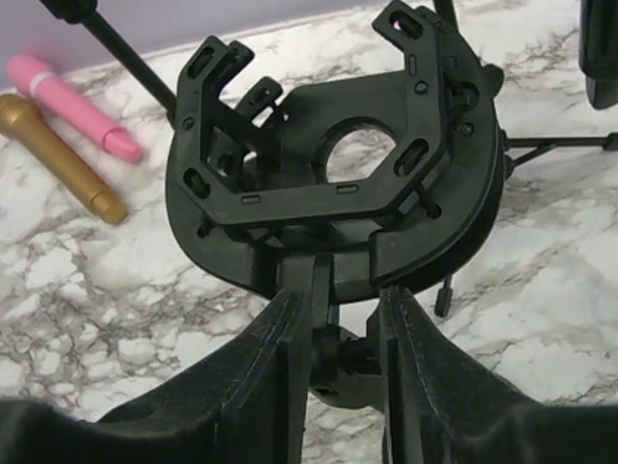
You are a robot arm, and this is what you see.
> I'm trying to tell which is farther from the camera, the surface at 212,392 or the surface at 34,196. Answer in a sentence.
Of the surface at 212,392 and the surface at 34,196, the camera is farther from the surface at 34,196.
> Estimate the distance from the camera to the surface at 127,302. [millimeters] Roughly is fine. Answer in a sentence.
Measured from the camera, the surface at 127,302 is 539 millimetres away.
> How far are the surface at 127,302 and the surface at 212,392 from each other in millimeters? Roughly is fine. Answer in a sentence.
As the crow flies, the surface at 127,302 to the surface at 212,392 is 481 millimetres.
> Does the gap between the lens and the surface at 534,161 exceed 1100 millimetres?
No.
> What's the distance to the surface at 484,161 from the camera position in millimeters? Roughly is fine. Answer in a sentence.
The distance from the camera to the surface at 484,161 is 151 millimetres.
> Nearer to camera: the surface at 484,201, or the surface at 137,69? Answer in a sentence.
Comparing how far the surface at 484,201 and the surface at 137,69 are from the camera, the nearer is the surface at 484,201.
